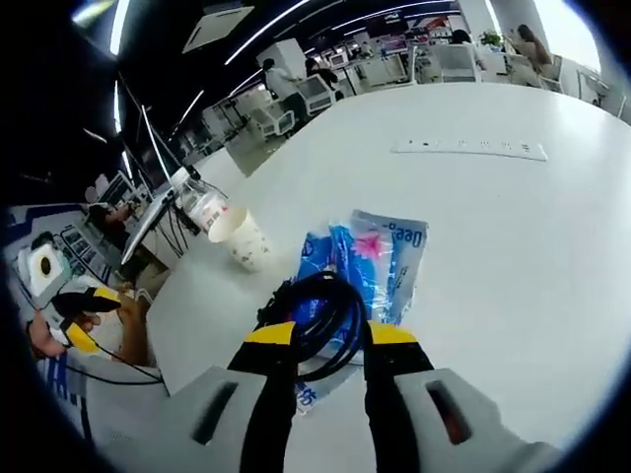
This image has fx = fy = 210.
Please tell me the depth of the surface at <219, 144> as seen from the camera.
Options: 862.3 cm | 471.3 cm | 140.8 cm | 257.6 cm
471.3 cm
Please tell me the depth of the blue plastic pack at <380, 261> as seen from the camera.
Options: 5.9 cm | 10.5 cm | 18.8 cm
18.8 cm
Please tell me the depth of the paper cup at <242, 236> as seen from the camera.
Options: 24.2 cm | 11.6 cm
24.2 cm
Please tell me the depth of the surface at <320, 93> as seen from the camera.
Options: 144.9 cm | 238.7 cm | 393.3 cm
238.7 cm
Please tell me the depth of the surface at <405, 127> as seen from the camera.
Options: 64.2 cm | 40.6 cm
40.6 cm
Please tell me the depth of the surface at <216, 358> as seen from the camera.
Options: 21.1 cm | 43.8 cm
21.1 cm
